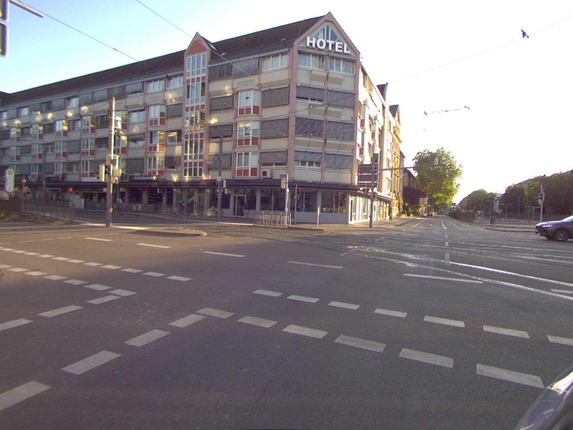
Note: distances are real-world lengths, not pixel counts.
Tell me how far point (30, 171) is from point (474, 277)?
65486mm

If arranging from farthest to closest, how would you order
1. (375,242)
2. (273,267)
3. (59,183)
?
(59,183), (375,242), (273,267)

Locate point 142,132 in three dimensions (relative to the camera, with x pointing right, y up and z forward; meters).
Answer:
(-17.79, 9.83, 43.20)

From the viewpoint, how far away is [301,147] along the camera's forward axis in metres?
33.5

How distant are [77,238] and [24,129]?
57.3 meters

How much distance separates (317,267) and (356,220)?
1220 inches

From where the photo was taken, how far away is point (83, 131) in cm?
4853

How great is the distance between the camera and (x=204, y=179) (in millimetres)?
38071

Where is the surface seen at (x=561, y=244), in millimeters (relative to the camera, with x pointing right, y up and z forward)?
(12602, -1301, 16844)

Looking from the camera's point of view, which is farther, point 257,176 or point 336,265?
point 257,176

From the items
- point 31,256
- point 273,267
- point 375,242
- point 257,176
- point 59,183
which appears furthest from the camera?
point 59,183

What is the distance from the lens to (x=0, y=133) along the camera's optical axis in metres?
60.2

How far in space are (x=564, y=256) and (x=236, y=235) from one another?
12073 millimetres

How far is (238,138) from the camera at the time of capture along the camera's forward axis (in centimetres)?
3621

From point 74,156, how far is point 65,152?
7.60 feet

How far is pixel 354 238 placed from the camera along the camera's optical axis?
52.5ft

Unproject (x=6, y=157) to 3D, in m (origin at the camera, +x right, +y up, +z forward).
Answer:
(-48.17, 9.59, 59.40)

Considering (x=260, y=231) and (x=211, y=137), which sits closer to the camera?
(x=260, y=231)

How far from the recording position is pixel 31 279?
6.46m

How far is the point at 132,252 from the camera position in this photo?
33.1ft

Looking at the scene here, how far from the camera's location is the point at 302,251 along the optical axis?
437 inches

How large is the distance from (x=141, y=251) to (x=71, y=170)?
48.9 metres

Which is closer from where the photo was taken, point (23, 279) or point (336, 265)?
point (23, 279)
